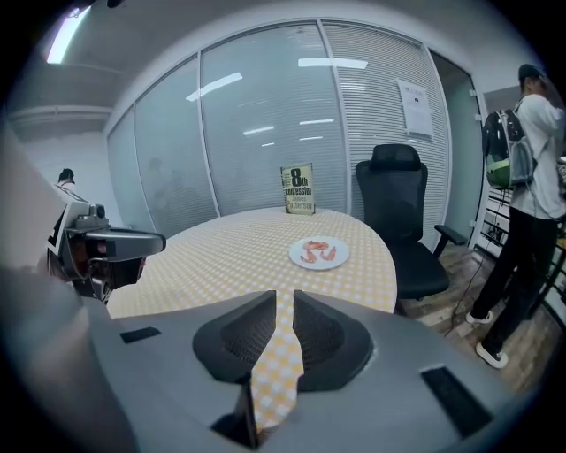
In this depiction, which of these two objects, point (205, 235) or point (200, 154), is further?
point (200, 154)

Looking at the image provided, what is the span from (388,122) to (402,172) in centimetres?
40.8

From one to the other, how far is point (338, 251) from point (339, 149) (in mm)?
813

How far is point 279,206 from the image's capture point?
988mm

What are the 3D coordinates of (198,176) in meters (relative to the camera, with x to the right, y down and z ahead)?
(-0.735, -0.425, 1.003)

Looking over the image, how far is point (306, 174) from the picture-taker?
23.10 inches

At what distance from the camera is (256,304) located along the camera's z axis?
0.246 ft

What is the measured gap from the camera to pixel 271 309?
9.0cm

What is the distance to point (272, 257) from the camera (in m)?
0.355

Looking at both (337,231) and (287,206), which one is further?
(287,206)

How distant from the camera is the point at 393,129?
688mm

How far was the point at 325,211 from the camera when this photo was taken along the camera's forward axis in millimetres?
666

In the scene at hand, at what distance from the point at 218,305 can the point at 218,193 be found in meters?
1.149

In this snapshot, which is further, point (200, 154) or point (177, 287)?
point (200, 154)

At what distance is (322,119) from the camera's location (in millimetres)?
756

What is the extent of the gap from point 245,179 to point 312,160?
0.517 meters

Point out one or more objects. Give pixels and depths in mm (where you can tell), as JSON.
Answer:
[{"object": "black office chair", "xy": [402, 212], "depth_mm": 702}, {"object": "backpack", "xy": [499, 152]}, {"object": "book", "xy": [298, 188], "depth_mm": 640}]

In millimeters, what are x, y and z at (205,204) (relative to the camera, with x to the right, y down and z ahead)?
(-700, -187, 1093)
